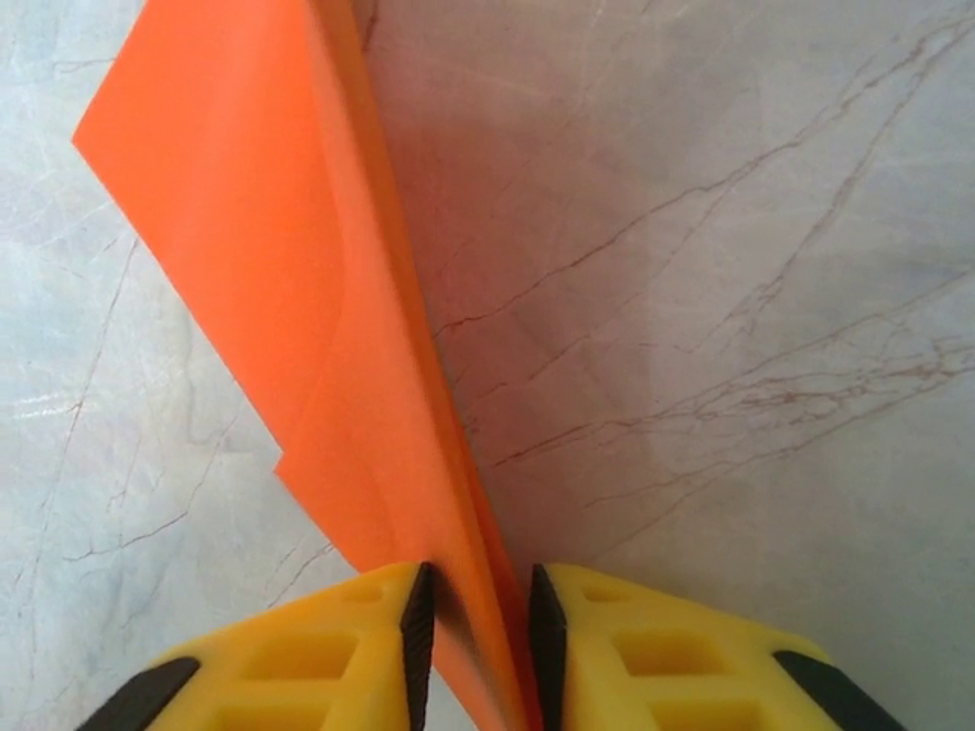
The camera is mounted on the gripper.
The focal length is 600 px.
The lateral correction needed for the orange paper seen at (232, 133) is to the left.
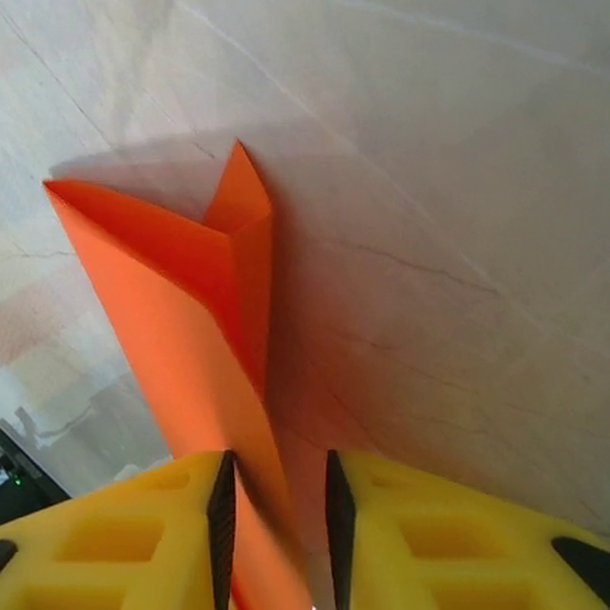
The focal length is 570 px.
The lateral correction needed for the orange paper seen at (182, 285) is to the left.
